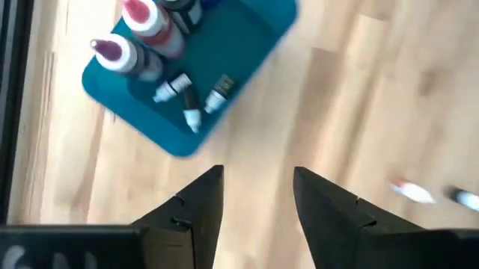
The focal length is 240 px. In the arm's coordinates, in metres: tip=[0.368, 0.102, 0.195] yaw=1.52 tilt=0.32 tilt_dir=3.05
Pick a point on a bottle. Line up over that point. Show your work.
Bottle: at (150, 23)
Going straight down, the gripper lands at: (248, 147)
Offset right in the image ≈ -0.083 m
Offset up in the image ≈ 0.108 m
Image right, in the arm's axes = (cos(yaw), sin(yaw)) = (cos(1.52), sin(1.52)) = (0.051, 0.999)
Image up, in the arm's axes = (-sin(yaw), cos(yaw)) = (-0.999, 0.051)
Move = offset right * image right + offset up * image up = -0.083 * (0.051, 0.999) + 0.108 * (-0.999, 0.051) = (-0.112, -0.077) m
New position = tip + move = (0.368, 0.102) + (-0.112, -0.077) = (0.256, 0.025) m
Length of the move = sqrt((-0.112)^2 + (-0.077)^2) = 0.136 m
Lined up already (within 0.02 m)? 0.136 >= 0.02, so no
